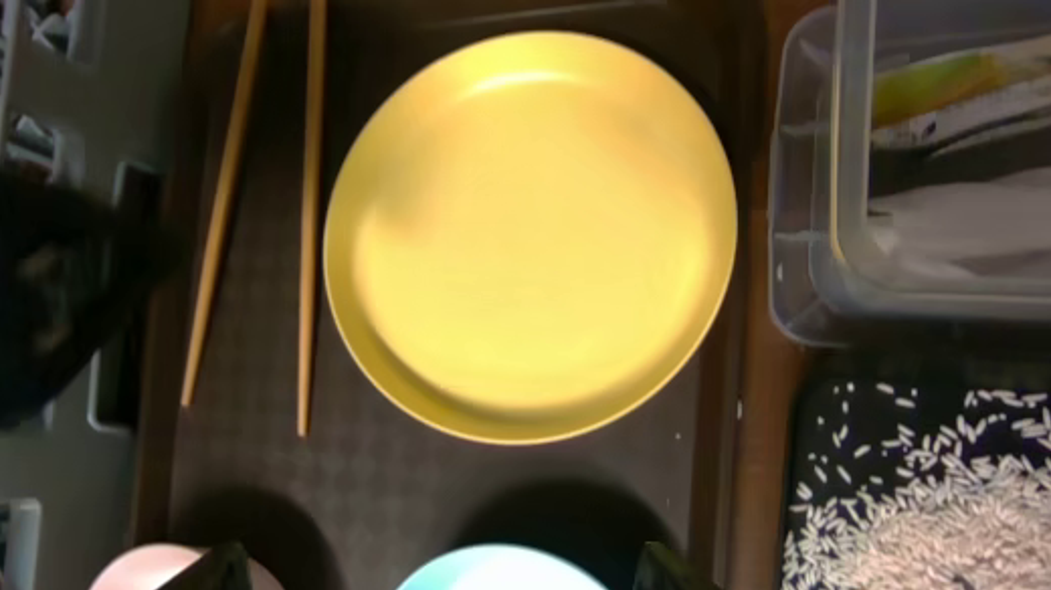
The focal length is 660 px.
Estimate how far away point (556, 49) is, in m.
0.29
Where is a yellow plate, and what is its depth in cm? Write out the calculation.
Position in the image: (532, 229)
Edge pixels: (326, 238), (734, 238)
Size in the image = 734 - 326 = 408 px
Real size ~ 18.5 cm
Distance = focal length * real size / size in the image = 660 * 18.5 / 408 = 29.9 cm
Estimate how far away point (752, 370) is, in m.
0.27
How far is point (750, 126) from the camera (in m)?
0.28
